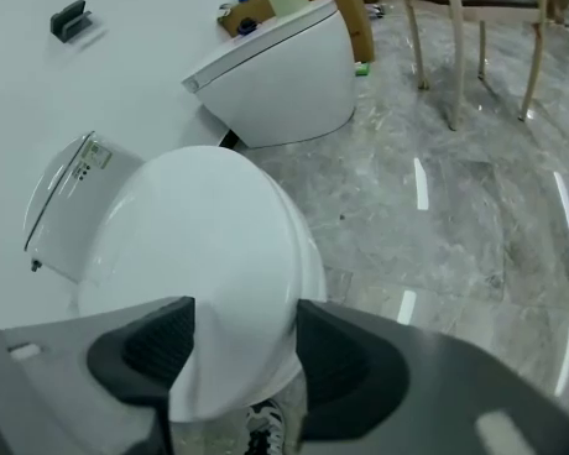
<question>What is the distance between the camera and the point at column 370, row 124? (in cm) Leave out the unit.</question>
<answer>69.4</answer>
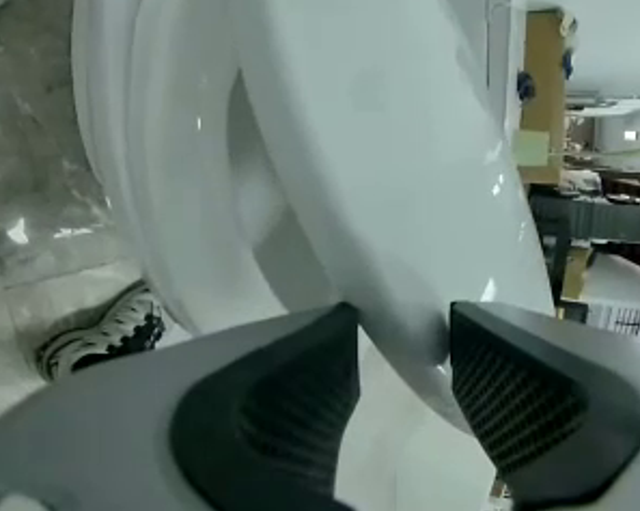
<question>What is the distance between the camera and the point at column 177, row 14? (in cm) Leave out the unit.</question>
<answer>13.5</answer>
